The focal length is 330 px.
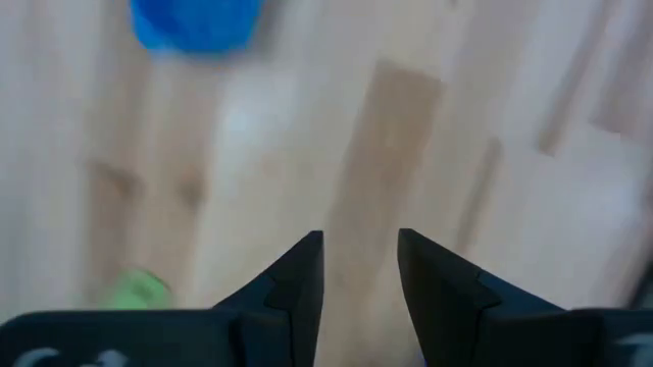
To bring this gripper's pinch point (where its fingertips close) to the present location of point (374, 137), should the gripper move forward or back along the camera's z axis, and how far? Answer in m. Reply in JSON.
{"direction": "forward", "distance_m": 0.106}

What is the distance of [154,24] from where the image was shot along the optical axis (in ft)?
0.541

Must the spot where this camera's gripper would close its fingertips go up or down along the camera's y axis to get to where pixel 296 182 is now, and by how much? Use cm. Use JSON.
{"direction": "up", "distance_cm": 2.2}

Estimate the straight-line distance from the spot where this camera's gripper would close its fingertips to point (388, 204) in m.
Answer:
0.120

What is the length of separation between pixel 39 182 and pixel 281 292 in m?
0.231

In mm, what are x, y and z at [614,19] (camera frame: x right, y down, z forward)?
(181, -106, 207)

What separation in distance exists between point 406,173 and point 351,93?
0.211 ft

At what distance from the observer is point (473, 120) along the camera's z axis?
21.7cm

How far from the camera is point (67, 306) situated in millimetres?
230

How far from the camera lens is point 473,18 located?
0.667 feet

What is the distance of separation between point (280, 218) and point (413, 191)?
9.3cm

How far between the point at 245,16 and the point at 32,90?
143 mm

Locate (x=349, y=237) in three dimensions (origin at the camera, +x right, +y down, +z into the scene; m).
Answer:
(0.014, 0.035, 0.229)

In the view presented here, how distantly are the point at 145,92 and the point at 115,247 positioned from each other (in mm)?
106

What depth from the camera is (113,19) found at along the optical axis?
194mm

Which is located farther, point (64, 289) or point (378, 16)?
point (64, 289)

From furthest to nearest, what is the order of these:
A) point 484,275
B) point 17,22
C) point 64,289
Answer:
1. point 64,289
2. point 17,22
3. point 484,275

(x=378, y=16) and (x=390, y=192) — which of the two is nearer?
(x=378, y=16)

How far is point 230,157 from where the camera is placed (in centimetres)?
21.4

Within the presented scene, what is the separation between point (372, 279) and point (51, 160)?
0.743 feet

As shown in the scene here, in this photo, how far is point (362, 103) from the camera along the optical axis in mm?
211

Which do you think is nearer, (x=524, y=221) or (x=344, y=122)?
(x=344, y=122)

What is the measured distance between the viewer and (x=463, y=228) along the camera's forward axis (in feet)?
0.762

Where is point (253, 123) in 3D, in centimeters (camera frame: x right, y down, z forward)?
(-4.8, -4.0, 21.0)

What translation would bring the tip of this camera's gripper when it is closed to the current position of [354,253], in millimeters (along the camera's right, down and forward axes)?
(8, 28, 123)

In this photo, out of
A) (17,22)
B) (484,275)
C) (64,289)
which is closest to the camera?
(484,275)

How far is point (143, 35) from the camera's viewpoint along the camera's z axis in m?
0.167
